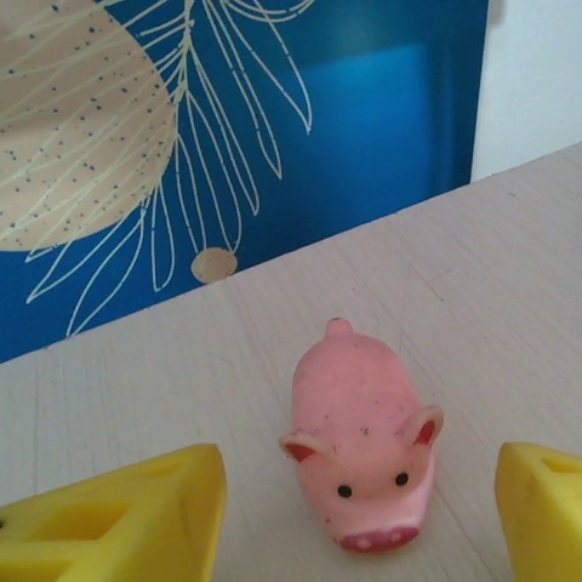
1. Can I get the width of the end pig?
3.0 centimetres.
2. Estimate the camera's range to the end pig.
9.6 centimetres.
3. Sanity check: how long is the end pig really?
4.4 centimetres.
